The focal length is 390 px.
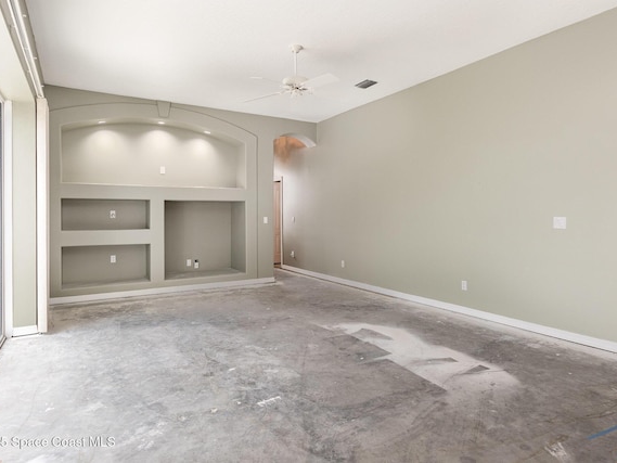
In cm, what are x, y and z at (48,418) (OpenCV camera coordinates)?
(-160, 115, 242)

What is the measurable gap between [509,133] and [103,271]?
6.04 meters

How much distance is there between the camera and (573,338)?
3749 millimetres

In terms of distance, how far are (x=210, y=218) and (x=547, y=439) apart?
6118 mm

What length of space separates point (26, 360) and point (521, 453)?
3780mm

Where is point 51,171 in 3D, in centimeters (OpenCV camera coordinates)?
(-352, -82, 538)

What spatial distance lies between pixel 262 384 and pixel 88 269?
4468 mm

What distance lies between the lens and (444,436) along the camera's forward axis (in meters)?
2.18

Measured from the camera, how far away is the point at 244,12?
3.52m

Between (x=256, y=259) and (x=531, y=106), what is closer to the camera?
(x=531, y=106)

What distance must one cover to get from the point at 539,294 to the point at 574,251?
57 centimetres

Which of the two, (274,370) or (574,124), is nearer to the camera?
(274,370)

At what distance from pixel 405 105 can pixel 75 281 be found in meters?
5.60

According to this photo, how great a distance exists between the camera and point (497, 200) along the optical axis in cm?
444

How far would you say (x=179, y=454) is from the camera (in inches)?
79.9

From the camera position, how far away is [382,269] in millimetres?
6077

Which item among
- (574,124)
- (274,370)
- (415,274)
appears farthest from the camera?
(415,274)

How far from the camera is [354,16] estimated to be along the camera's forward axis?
3.57 meters

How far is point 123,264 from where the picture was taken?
20.8 feet

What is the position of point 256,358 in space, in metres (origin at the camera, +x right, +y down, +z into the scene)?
(-0.45, 1.10, 3.38)

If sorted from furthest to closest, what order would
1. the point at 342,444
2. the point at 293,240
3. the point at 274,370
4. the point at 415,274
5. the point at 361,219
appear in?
the point at 293,240, the point at 361,219, the point at 415,274, the point at 274,370, the point at 342,444

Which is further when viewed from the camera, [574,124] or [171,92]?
[171,92]

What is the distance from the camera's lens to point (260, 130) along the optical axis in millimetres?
7026
